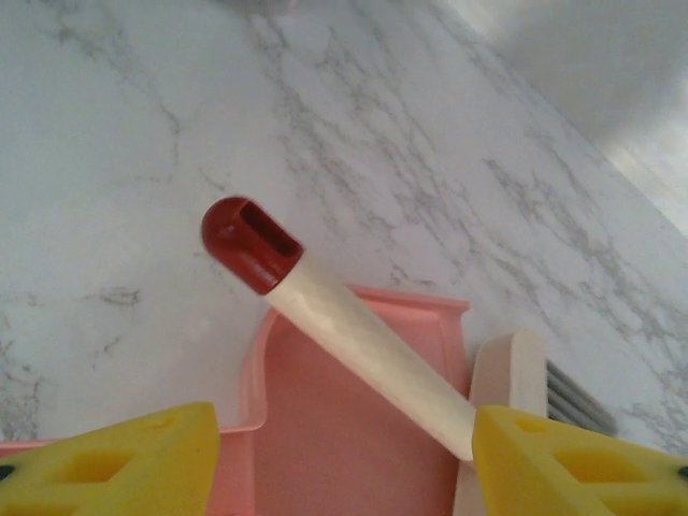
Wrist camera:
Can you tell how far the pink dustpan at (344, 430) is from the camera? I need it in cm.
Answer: 18.0 cm
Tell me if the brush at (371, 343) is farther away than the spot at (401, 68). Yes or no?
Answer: no
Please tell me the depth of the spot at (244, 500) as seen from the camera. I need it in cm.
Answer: 15.2 cm
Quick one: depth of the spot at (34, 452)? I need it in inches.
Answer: 2.7 in
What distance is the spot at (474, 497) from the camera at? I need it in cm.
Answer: 17.0 cm
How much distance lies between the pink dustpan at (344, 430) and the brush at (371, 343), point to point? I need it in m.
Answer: 0.054 m
